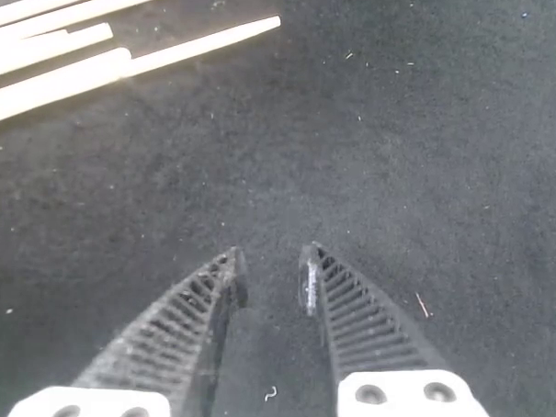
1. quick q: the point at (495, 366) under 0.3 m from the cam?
Yes.
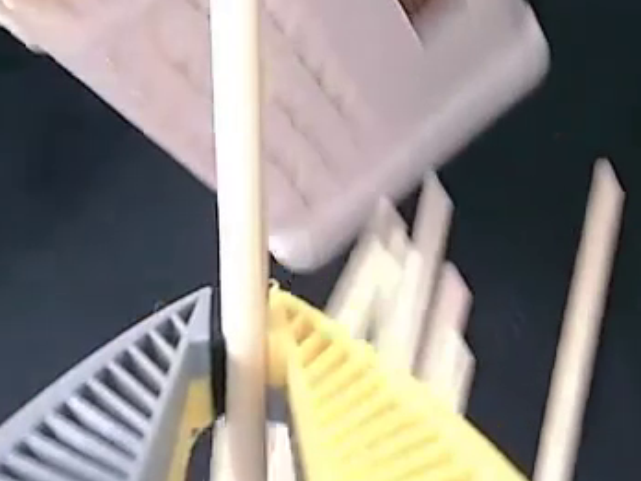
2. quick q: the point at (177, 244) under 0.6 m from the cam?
Yes.
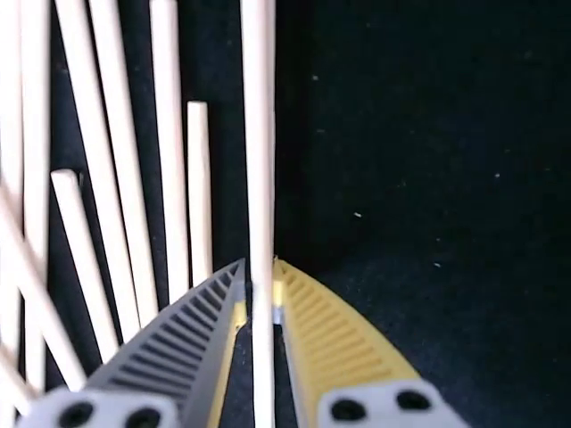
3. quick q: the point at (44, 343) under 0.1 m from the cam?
No.
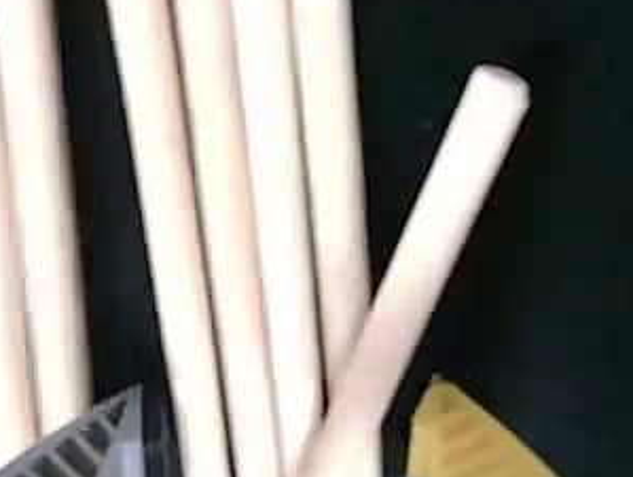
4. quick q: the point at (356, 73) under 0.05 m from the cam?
No.
